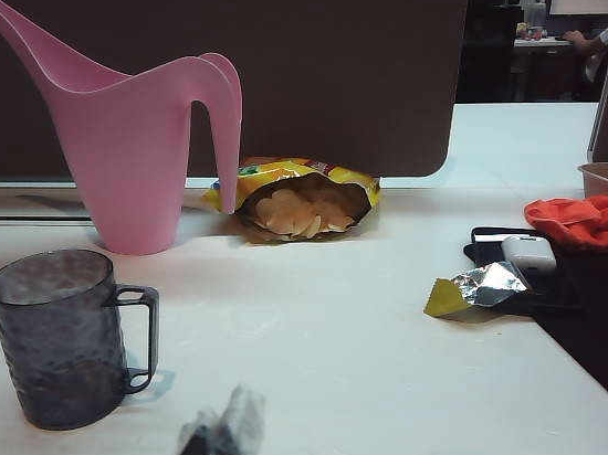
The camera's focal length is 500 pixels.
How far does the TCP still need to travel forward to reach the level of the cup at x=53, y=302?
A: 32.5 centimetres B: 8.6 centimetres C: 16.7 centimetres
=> C
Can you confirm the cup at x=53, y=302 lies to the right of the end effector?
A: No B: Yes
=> A
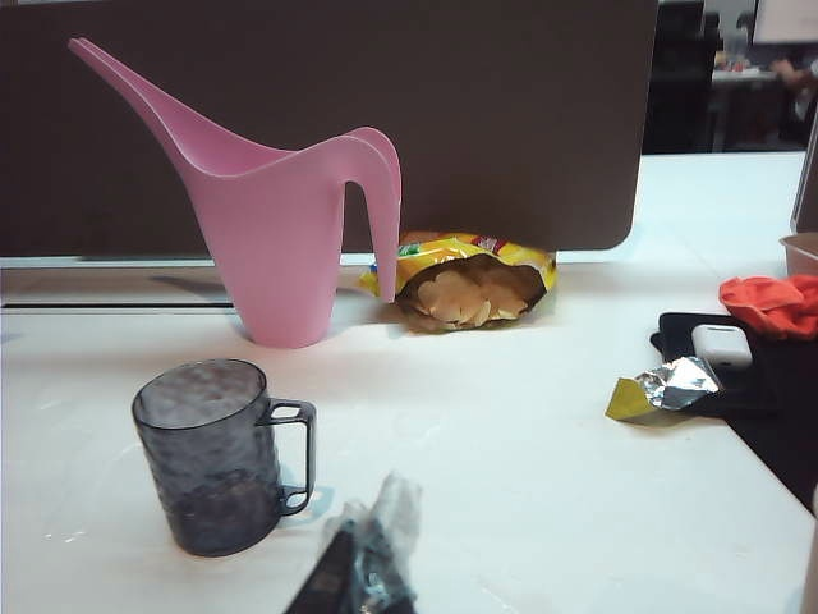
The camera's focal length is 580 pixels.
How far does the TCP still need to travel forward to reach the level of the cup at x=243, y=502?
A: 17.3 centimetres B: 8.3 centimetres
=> A
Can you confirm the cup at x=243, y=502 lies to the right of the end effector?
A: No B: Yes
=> A
